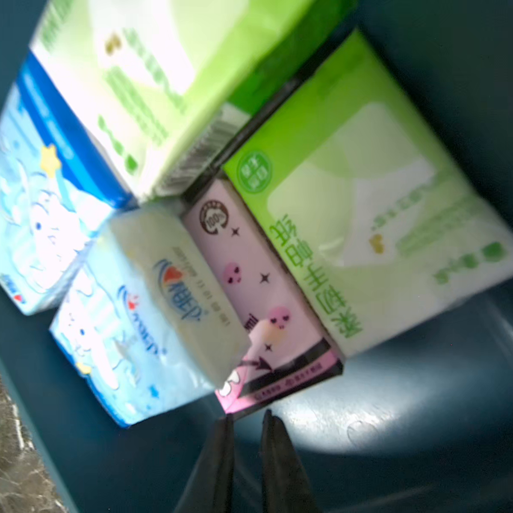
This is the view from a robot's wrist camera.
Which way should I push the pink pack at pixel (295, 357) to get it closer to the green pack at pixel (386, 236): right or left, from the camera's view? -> right
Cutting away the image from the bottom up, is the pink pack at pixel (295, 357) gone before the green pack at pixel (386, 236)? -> yes
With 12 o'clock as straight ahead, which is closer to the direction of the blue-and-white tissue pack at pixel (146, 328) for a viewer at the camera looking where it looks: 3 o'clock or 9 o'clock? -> 9 o'clock
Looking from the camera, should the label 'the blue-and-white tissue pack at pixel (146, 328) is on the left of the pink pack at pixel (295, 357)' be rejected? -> no
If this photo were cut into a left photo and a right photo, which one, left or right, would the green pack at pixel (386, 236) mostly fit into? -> right
